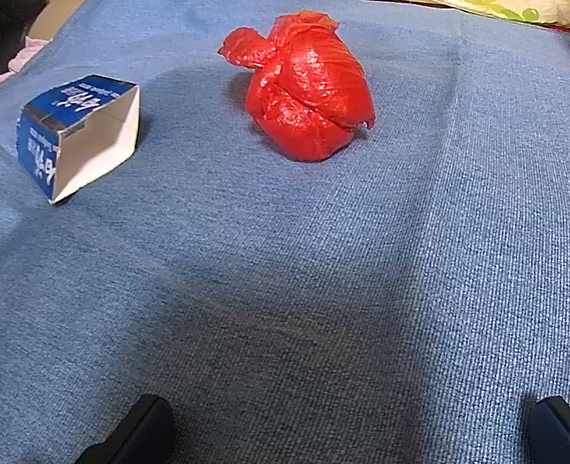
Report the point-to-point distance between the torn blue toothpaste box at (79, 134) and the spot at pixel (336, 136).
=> around 134 mm
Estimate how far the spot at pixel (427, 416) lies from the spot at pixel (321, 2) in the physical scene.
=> around 529 mm
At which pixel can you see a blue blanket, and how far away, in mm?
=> (479, 235), 147 mm
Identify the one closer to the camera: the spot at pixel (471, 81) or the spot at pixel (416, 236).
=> the spot at pixel (416, 236)
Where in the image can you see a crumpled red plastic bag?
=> (309, 93)
